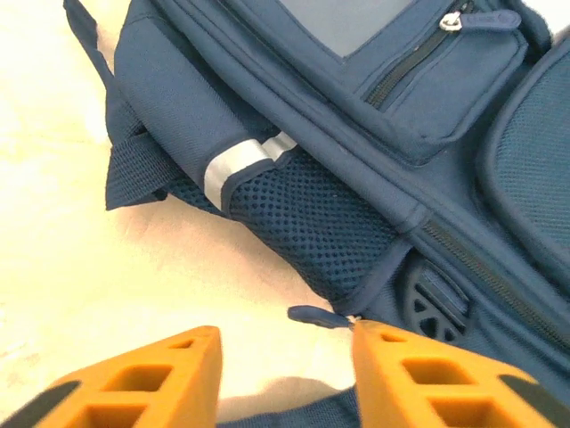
depth order the point at (x=178, y=213) vs the point at (x=530, y=233) - farther:
point at (x=178, y=213)
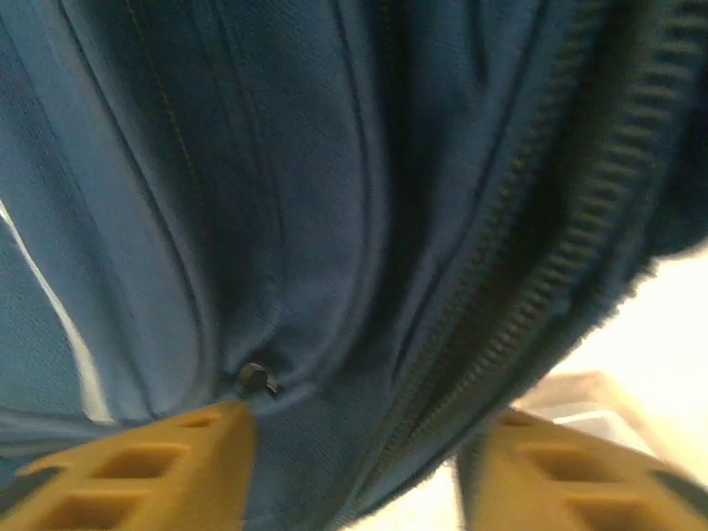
depth order the point at (x=530, y=492) vs the point at (x=308, y=236) - farther:
point at (x=308, y=236)
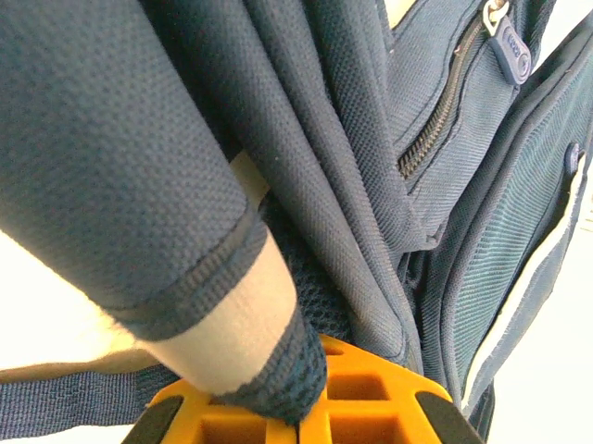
depth order the point at (x=20, y=339) vs the point at (x=214, y=393) - farther:
point at (x=20, y=339)
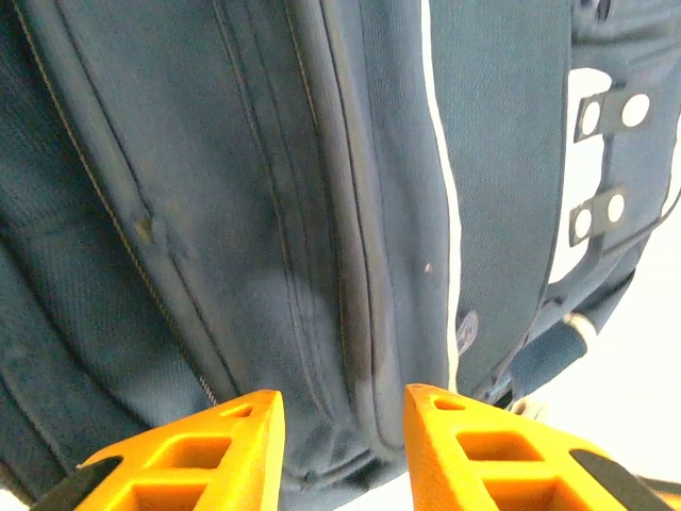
depth order the point at (x=279, y=364) vs the point at (x=549, y=103) - farther:
point at (x=549, y=103)
